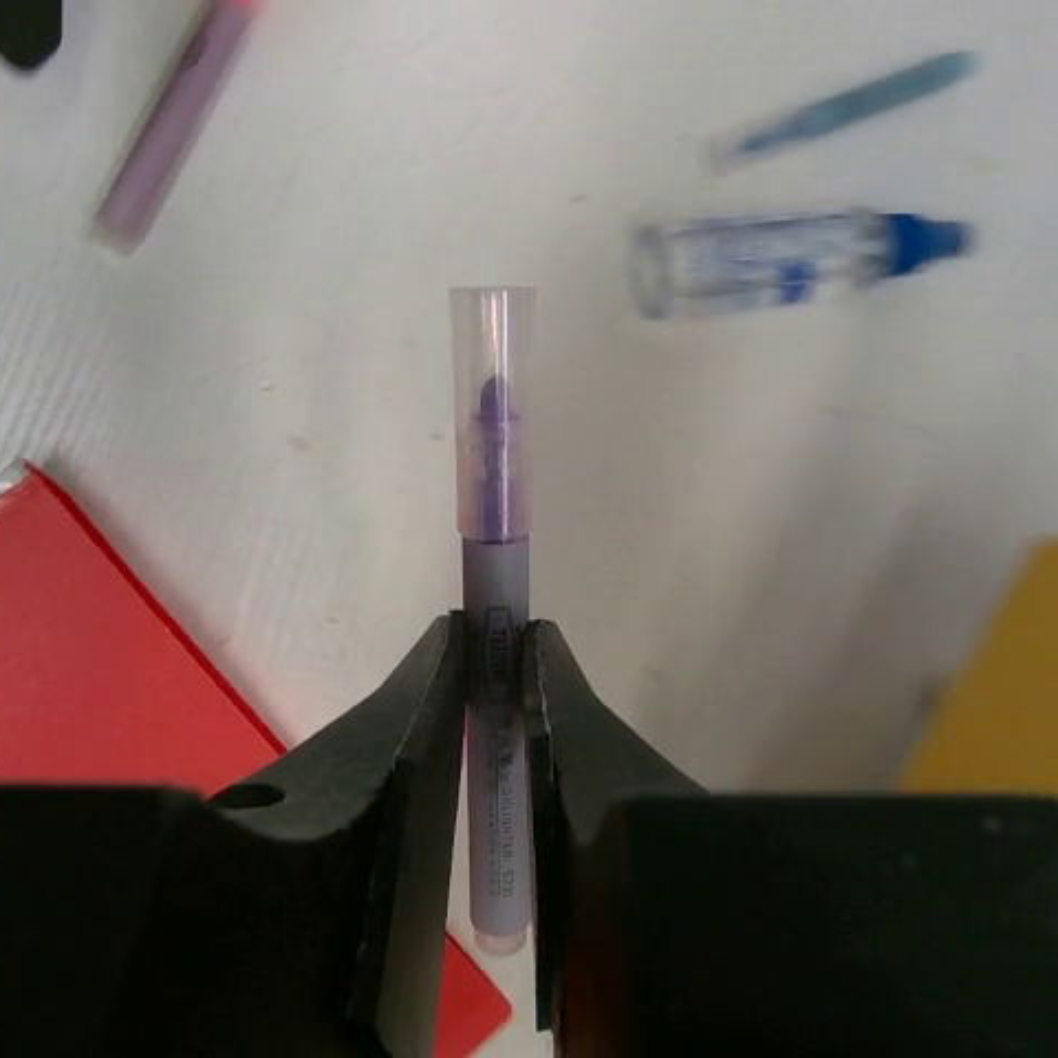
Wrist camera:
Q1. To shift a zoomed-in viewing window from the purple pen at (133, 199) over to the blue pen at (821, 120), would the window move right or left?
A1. right

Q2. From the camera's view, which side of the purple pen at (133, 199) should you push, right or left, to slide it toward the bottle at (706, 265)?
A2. left

